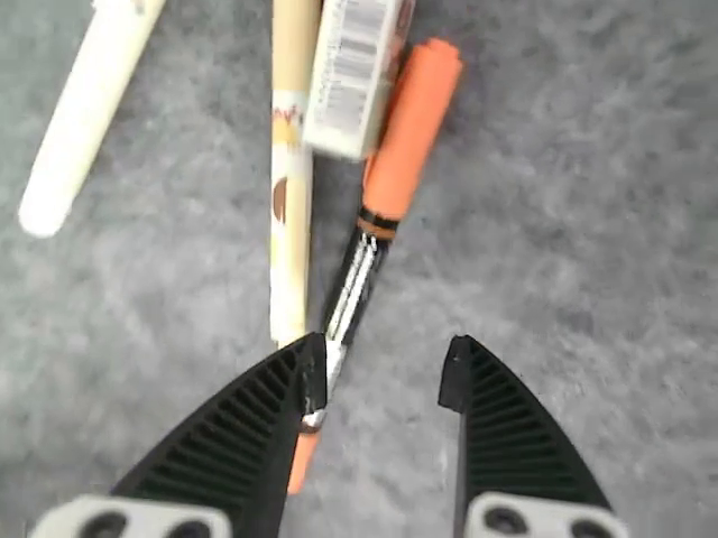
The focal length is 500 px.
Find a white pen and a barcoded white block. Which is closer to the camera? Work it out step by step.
White pen: pixel (90, 112), depth ~ 13.5 cm
Barcoded white block: pixel (352, 73), depth ~ 11.3 cm
Depths: 11.3 < 13.5
Closer: barcoded white block
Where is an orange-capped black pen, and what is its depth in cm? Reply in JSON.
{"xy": [387, 213], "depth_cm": 13.4}
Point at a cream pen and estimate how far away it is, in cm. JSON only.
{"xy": [294, 168], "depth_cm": 13.4}
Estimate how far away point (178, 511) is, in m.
0.073
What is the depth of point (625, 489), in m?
0.169
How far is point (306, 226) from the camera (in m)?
0.142
